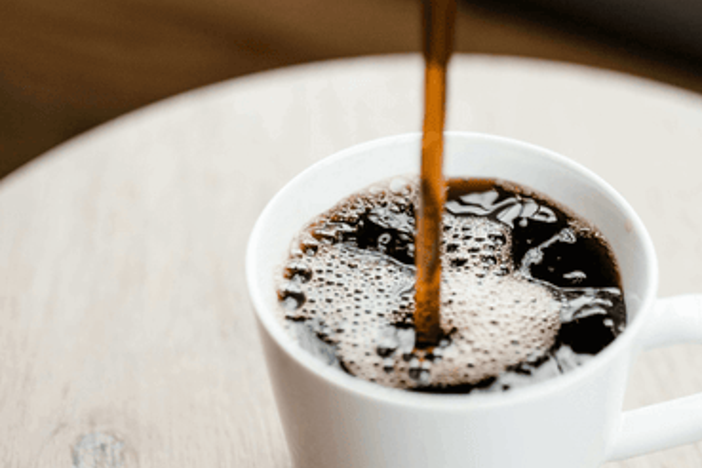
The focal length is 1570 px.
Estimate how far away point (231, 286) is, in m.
0.434
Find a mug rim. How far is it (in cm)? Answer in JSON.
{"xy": [451, 398], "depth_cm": 31.1}
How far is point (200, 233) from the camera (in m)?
0.451
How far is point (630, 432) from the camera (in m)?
0.354
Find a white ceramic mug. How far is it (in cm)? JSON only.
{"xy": [484, 442], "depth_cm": 31.5}
